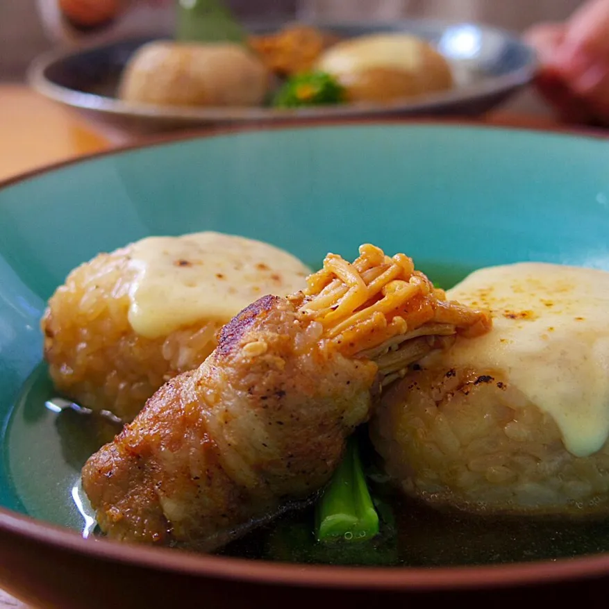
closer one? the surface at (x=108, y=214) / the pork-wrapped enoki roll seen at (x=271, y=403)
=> The pork-wrapped enoki roll seen at (x=271, y=403).
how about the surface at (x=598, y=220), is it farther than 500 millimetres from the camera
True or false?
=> False.
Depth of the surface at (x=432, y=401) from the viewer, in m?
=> ~0.248 metres.
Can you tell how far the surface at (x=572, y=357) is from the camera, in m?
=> ~0.242 metres.
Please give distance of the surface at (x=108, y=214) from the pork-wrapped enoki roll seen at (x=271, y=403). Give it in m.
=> ~0.133 metres.
